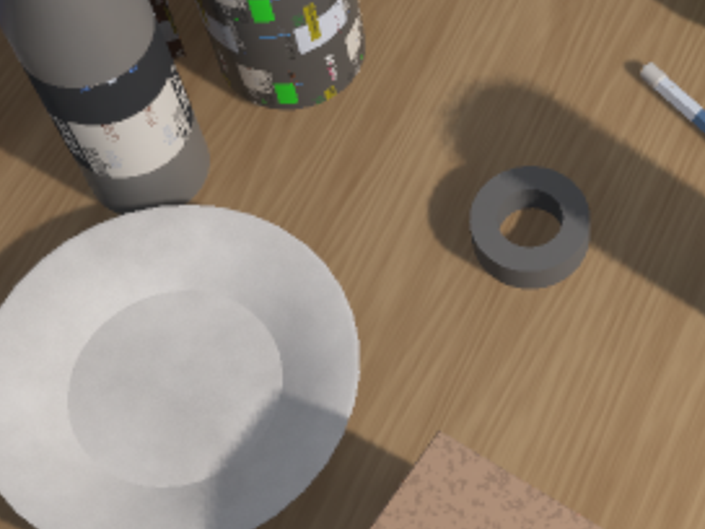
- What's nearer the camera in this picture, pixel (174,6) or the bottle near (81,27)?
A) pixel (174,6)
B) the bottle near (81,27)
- B
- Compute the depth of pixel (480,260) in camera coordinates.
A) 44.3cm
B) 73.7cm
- B
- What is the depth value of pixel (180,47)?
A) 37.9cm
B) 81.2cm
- B
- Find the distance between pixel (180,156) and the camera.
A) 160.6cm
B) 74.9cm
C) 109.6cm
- B
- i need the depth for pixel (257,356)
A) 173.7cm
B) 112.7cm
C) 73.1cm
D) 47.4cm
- C
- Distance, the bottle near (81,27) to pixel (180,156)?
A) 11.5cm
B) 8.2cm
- A
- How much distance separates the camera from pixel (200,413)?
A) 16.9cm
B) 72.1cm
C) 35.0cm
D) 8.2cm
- B
